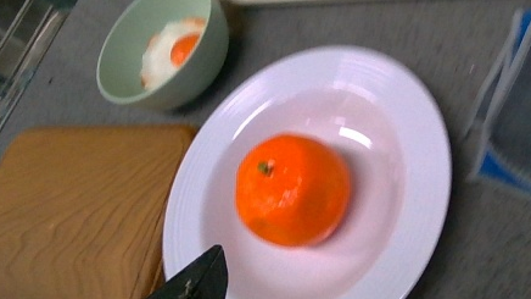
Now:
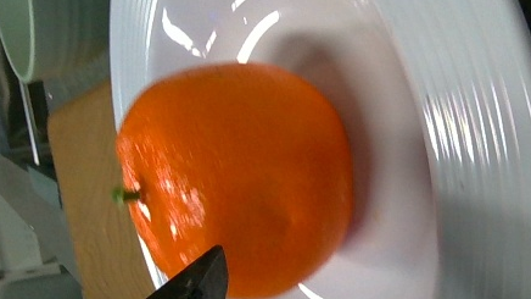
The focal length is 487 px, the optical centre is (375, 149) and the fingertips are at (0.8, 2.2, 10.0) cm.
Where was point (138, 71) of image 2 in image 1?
[233, 126]
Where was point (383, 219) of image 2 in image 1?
[352, 230]
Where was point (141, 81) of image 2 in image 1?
[233, 132]
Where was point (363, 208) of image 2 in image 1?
[342, 225]
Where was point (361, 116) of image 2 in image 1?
[356, 186]
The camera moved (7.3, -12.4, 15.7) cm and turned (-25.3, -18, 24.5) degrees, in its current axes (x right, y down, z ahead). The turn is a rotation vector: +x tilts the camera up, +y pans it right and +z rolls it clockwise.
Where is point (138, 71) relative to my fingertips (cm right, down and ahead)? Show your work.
In image 1: (233, 126)
Lens distortion: small
With the camera's turn undone = (233, 126) rotated by (25.3, 18, -24.5) degrees = (337, -63)
Parallax in x = 337 − 138 = 199 px
Pixels from centre = 337 − 375 = -38 px
Depth = (focal length × move right − pixels from centre × move ahead) / parallax = (487 × 7.3 − (-38) × 15.7) / 199 = (3555.1 − (-596.6)) / 199 = 4151.7 / 199 = 20.9 cm
Right of the camera = (x − centre x) × depth / focal length = (138 − 375) × 20.9 / 487 = -10.2 cm
Down from the camera = (y − centre y) × depth / focal length = (71 − 149) × 20.9 / 487 = -3.3 cm
Offset = (right, down, depth) − fingertips = (-10.2, -3.3, 20.9) − (0.8, 2.2, 10.0) = (-11.0, -5.5, 10.9) cm
Would closing now pinch that exact spot? no
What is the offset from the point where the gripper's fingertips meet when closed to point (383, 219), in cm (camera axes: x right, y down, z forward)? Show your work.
In image 1: (352, 230)
Lens distortion: small
With the camera's turn undone = (352, 230) rotated by (25.3, 18, -24.5) degrees = (498, -18)
Parallax in y = -18 − 219 = -237 px
Pixels from centre = -18 − 149 = -167 px
Depth = (focal length × move down − pixels from centre × move ahead) / parallax = (487 × (-12.4) − (-167) × 15.7) / (-237) = (-6038.8 − (-2621.9)) / (-237) = -3416.9 / (-237) = 14.4 cm
Right of the camera = (x − centre x) × depth / focal length = (383 − 375) × 14.4 / 487 = 0.2 cm
Down from the camera = (y − centre y) × depth / focal length = (219 − 149) × 14.4 / 487 = 2.1 cm
Offset = (right, down, depth) − fingertips = (0.2, 2.1, 14.4) − (0.8, 2.2, 10.0) = (-0.6, -0.1, 4.4) cm
Would closing now pinch that exact spot? no
